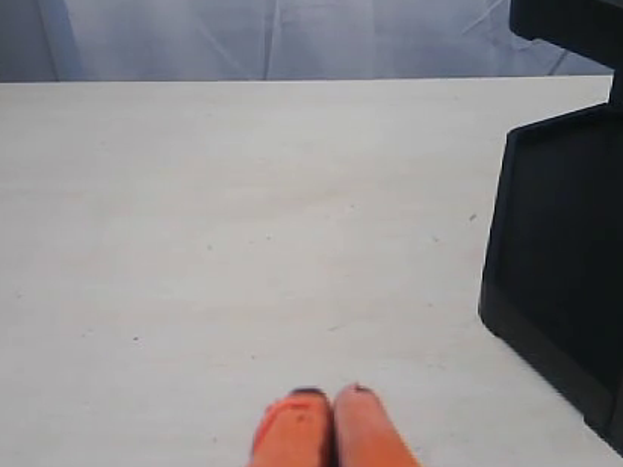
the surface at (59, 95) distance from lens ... 69.4cm
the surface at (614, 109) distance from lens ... 52.8cm
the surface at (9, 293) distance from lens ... 44.6cm
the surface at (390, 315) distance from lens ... 41.3cm
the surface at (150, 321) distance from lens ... 42.0cm
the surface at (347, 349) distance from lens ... 39.2cm
